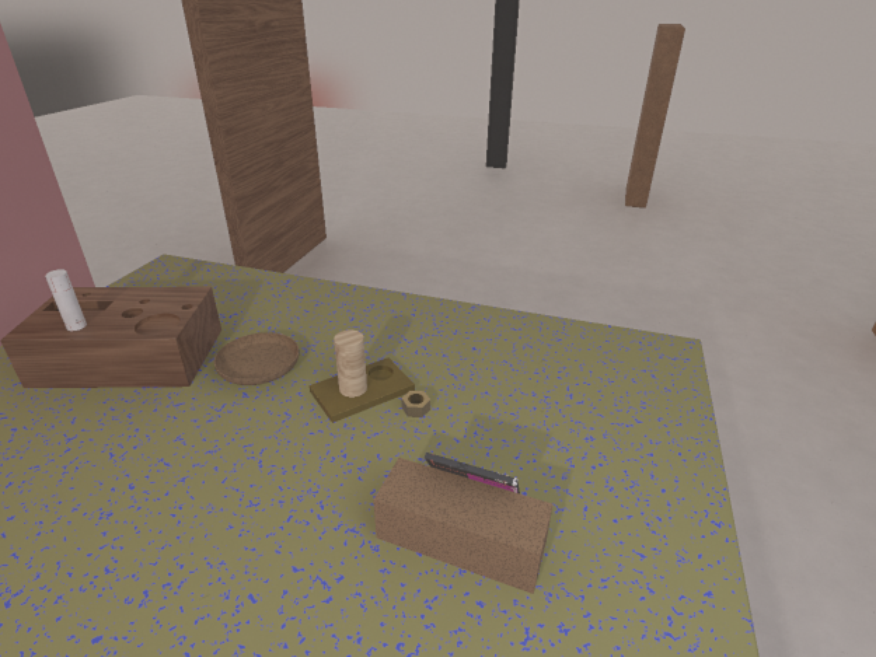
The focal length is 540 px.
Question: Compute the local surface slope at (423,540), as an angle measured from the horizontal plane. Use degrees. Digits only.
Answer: 90

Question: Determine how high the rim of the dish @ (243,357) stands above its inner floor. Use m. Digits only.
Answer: 0.011

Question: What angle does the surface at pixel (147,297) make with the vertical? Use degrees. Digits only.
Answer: 88

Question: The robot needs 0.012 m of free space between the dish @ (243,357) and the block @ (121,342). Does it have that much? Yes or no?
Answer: Yes

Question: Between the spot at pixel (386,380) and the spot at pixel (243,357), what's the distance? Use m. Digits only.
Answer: 0.176

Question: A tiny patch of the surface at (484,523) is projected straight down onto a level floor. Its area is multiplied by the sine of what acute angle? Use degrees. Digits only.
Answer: 90

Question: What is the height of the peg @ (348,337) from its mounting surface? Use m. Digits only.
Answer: 0.064

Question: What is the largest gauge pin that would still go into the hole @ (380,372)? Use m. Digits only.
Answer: 0.027

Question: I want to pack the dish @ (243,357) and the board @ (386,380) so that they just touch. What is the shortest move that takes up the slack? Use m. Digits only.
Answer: 0.036

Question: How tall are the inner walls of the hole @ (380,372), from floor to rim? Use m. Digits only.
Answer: 0.006

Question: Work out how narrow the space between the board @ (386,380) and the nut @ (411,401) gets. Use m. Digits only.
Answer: 0.012

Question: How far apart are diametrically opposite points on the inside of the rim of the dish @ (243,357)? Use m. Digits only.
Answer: 0.090

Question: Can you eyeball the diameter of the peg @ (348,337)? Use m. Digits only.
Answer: 0.029

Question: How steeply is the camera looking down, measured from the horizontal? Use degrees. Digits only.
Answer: 32

